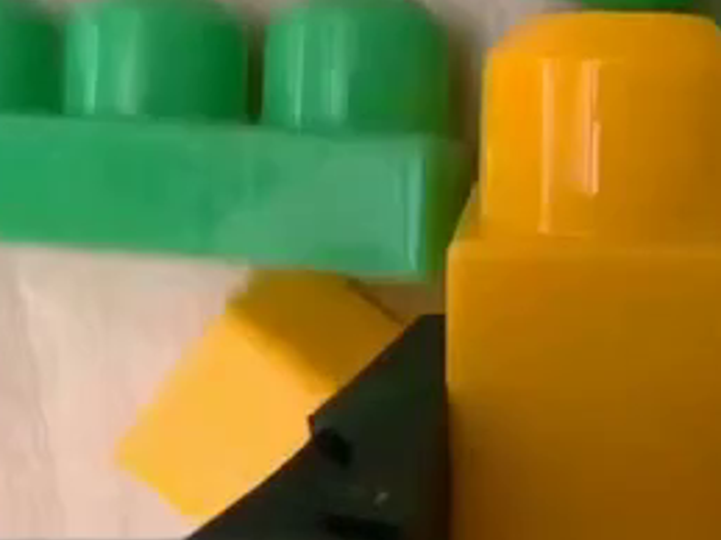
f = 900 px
The distance from the camera to the spot at <207, 79> comes out to 130 mm.
Relative to the camera, the spot at <466, 438> sits at a depth of 82 mm.
When the spot at <173, 469> and the spot at <84, 293> are compared by camera distance, the farther is the spot at <84, 293>.
The spot at <87, 379> sits 172 mm from the camera.
